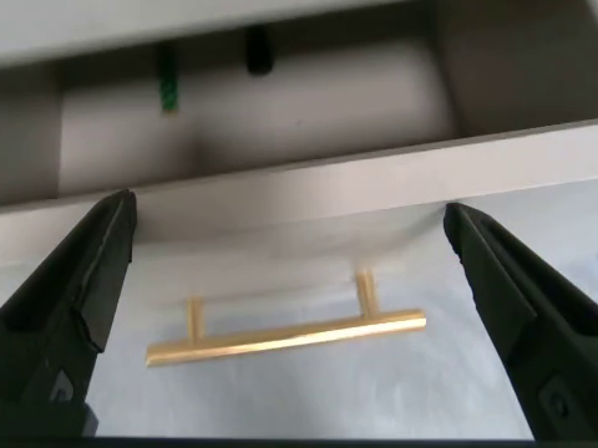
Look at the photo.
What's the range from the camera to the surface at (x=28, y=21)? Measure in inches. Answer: 5.8in from the camera.
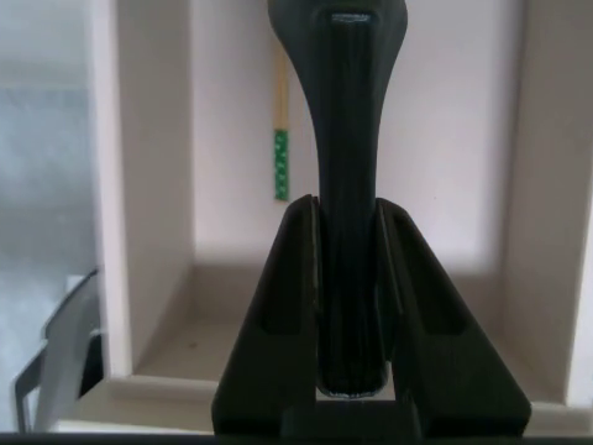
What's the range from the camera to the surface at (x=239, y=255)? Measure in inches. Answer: 17.2in from the camera.
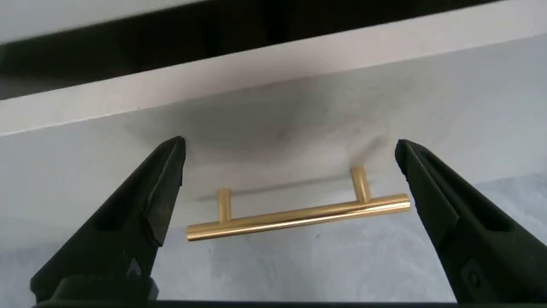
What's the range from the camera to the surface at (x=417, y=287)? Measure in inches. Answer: 22.6in from the camera.
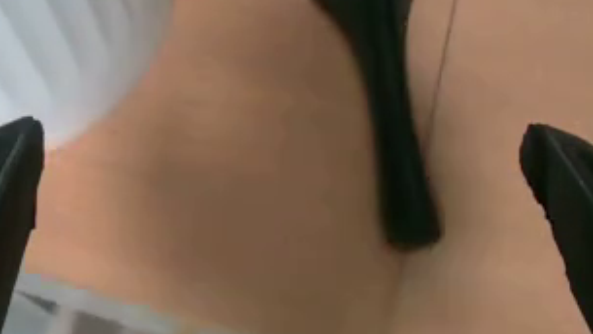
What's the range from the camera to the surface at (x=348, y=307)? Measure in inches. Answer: 10.6in from the camera.
